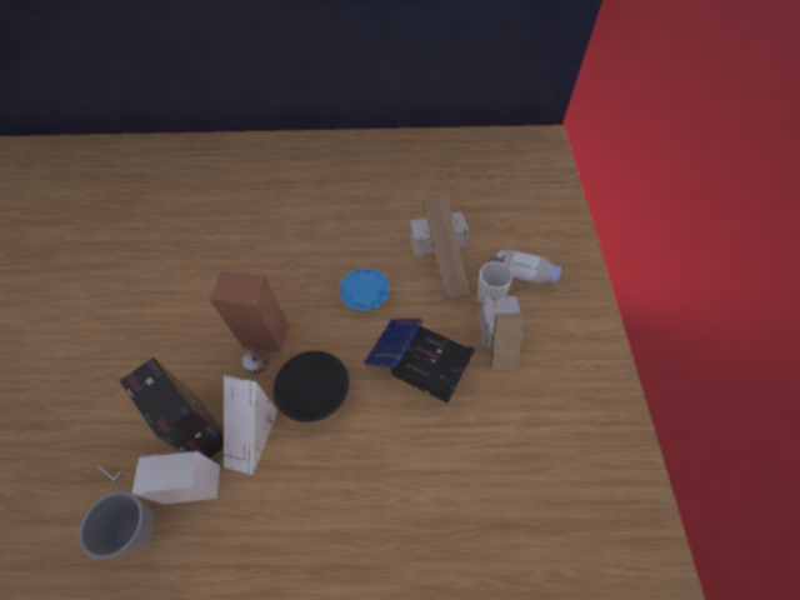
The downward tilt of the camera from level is 58°.
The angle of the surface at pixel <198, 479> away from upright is 2°.
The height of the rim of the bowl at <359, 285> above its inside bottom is 2 cm.
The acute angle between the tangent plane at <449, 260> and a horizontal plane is 24°.
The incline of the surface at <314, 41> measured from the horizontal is 90°.
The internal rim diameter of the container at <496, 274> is 5 cm.
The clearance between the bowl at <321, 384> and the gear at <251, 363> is 4 cm.
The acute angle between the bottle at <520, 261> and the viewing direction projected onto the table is 70°.
